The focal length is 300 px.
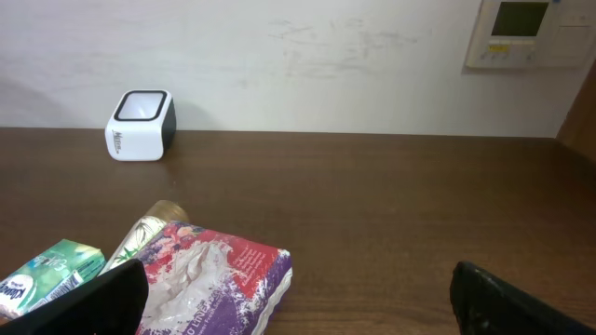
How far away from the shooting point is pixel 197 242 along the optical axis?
267 mm

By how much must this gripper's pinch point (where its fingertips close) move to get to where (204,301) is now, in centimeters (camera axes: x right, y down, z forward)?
(-6.3, 5.9, 11.4)

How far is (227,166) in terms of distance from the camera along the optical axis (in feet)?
1.657

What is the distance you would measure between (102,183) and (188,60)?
0.876 ft

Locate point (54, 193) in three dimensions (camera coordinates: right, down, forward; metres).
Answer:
(-0.341, 0.038, 0.424)

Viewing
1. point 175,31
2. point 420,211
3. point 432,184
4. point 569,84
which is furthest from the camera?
point 569,84

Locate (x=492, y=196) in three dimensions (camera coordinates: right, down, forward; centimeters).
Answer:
(29.2, 4.5, 44.4)

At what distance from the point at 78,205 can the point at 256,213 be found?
0.240 metres

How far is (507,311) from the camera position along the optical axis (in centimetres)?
7.0

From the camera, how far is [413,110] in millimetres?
616

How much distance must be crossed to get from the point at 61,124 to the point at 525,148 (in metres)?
0.947

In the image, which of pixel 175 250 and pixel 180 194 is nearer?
pixel 175 250

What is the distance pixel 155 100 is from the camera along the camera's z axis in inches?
20.98

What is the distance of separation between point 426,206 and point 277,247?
0.220m

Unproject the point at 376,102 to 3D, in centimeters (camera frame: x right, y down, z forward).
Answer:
(16.4, -12.8, 60.9)

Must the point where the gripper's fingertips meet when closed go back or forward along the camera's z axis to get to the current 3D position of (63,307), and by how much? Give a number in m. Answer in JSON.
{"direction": "back", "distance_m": 0.031}

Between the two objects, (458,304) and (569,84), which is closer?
(458,304)

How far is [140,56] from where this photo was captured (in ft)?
1.833

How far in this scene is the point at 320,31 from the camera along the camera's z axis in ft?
1.782

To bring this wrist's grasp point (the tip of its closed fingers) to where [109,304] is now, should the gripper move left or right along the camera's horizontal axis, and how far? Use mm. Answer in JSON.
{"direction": "left", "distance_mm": 48}

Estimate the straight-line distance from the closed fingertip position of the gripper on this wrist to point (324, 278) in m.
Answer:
0.228

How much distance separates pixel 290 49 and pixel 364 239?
373 mm

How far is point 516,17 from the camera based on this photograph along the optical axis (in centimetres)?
53.3

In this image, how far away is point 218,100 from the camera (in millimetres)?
602

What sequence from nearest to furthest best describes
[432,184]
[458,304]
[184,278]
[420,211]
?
1. [458,304]
2. [184,278]
3. [420,211]
4. [432,184]

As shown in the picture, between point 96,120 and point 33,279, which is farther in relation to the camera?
point 96,120

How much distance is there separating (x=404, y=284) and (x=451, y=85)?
0.449m
